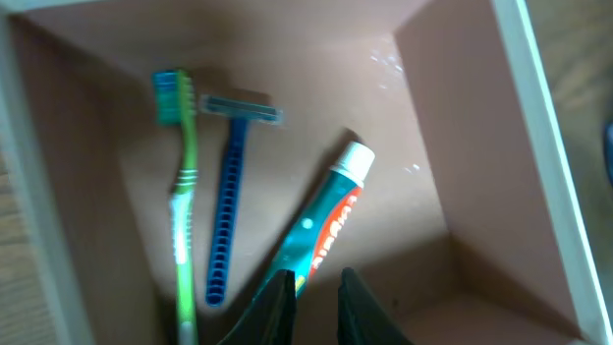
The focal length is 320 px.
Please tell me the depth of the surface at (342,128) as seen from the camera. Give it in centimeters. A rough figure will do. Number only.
21

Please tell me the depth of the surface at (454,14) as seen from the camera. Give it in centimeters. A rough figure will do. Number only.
16

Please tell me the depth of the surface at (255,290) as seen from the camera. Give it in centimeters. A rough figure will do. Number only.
19

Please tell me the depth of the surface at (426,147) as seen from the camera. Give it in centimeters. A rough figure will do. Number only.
22

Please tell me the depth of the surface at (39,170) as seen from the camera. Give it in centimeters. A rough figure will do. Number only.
9

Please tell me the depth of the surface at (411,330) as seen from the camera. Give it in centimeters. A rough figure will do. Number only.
19

